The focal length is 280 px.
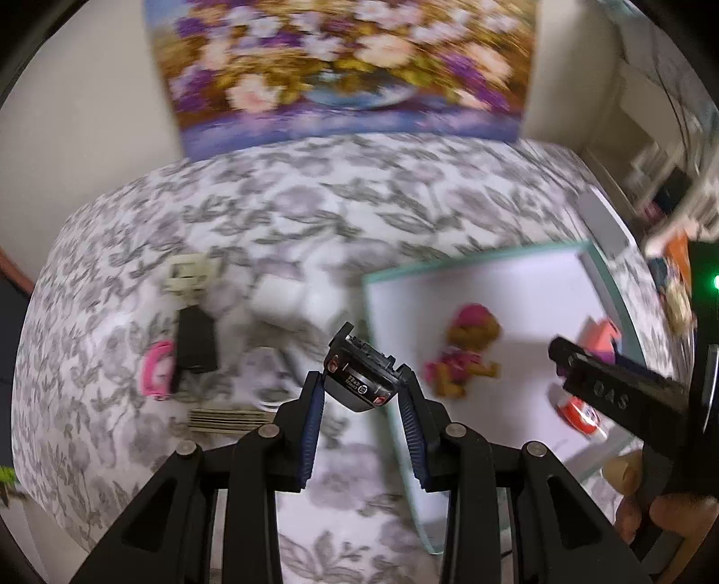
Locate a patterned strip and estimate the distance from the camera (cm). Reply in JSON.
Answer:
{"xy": [224, 419], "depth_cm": 19.4}

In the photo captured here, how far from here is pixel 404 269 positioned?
227 mm

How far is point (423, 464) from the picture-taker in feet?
0.222

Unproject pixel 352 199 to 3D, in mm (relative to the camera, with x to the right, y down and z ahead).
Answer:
(-7, -126, 302)

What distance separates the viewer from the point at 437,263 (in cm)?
22.9

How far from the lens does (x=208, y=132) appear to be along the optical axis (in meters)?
0.338

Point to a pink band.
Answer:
(157,374)

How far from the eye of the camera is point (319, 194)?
30.6cm

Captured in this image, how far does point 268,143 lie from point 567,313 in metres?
0.480

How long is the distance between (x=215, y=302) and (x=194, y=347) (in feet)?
0.237

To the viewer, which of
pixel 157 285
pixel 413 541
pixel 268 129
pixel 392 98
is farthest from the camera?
pixel 268 129

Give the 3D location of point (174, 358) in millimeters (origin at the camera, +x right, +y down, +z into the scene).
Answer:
(-154, 42, 191)

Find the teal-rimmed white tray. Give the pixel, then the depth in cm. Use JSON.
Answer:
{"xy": [476, 264], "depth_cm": 24.1}

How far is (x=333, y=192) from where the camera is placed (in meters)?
0.306

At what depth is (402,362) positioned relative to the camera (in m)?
0.222

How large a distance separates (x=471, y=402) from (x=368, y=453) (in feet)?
0.304

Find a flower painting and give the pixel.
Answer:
(350, 66)

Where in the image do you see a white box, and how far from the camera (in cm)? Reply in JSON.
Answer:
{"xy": [288, 298], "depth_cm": 22.5}

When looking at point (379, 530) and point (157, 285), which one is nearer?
point (379, 530)

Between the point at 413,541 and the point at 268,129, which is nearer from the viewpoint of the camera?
the point at 413,541

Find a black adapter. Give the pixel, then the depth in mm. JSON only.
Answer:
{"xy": [195, 343], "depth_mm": 196}

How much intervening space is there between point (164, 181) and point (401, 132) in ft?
1.365

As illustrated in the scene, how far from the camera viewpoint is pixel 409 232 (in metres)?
0.280
